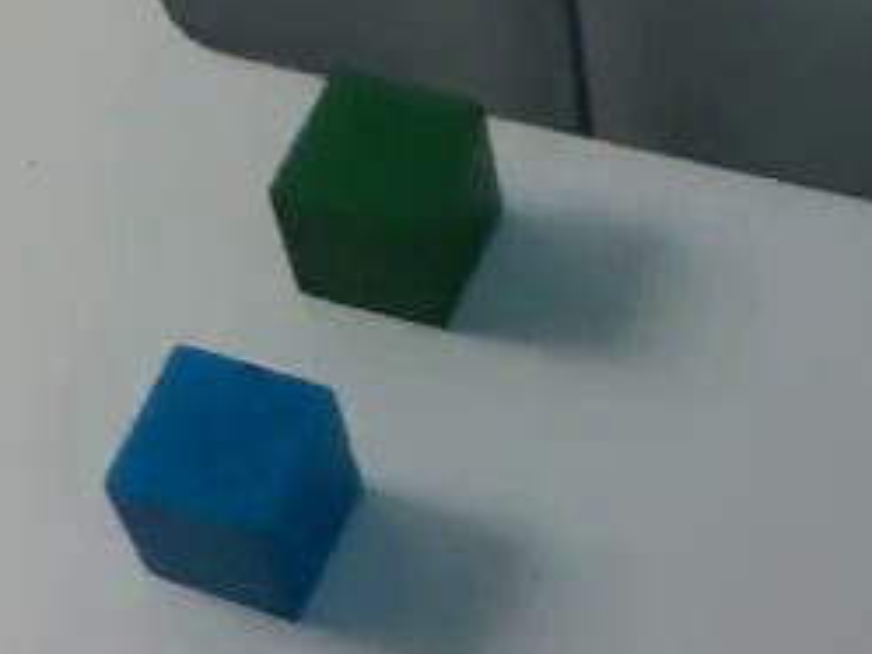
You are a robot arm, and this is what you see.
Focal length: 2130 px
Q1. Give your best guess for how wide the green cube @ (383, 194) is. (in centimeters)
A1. It measures about 7.1 cm.

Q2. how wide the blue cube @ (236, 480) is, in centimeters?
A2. Around 6.8 cm, I'd say.

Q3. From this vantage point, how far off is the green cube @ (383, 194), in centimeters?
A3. The camera is 61.2 cm from the green cube @ (383, 194).

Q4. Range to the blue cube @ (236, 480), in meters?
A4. Estimated at 0.562 m.

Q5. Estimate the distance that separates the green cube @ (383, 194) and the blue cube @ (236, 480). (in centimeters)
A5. Straight line: 10.6 cm.

